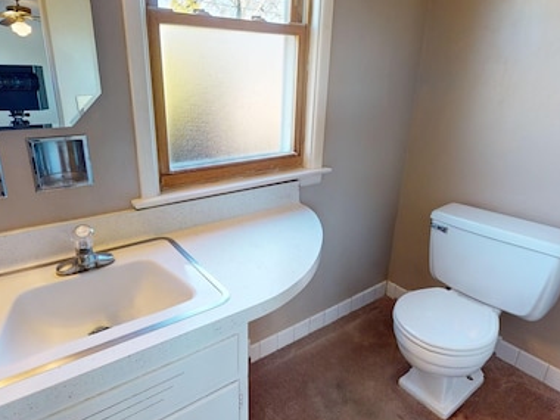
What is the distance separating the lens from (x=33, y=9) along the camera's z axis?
838mm

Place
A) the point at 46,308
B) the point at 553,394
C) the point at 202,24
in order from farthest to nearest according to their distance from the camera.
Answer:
1. the point at 553,394
2. the point at 202,24
3. the point at 46,308

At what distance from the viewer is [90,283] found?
970mm

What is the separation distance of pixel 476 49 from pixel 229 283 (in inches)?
62.7

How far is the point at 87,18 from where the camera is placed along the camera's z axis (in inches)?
35.4

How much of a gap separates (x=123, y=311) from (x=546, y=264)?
1556mm

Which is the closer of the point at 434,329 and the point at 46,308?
the point at 46,308

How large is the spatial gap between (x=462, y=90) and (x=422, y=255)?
0.92 m

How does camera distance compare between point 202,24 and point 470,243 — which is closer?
point 202,24

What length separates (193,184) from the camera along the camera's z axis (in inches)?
50.9

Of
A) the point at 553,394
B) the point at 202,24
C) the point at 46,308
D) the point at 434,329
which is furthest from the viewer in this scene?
the point at 553,394

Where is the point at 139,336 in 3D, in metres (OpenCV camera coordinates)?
(-0.30, 0.27, 0.72)

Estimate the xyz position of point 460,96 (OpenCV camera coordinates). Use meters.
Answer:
(0.86, -0.56, 1.79)

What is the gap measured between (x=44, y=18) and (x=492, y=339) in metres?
1.86

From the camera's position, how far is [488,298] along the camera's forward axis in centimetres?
164

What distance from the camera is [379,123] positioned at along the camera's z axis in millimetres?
1834

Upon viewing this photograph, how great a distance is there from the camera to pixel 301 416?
5.04 ft

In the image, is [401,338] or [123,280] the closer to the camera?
[123,280]

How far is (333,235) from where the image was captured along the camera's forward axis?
188 cm

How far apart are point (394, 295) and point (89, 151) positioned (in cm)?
198

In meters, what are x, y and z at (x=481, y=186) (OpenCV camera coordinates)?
(0.96, -0.12, 1.81)

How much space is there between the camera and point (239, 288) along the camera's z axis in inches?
36.2

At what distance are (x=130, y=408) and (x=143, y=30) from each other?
101 centimetres
